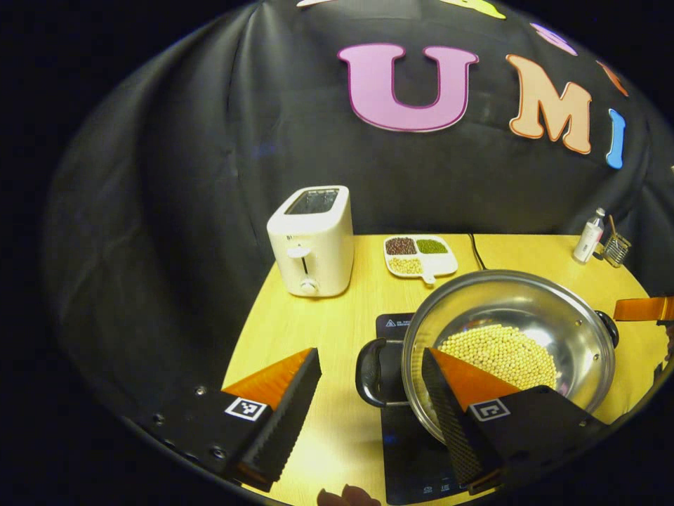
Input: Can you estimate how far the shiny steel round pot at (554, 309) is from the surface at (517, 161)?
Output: 424 mm
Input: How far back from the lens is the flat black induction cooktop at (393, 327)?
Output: 280 mm
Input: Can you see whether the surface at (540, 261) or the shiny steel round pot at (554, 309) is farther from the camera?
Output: the surface at (540, 261)
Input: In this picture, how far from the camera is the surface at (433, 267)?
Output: 418 mm
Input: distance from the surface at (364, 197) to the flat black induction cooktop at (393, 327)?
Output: 366 mm
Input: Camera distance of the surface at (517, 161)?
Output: 372 mm
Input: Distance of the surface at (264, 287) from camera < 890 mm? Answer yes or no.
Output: yes
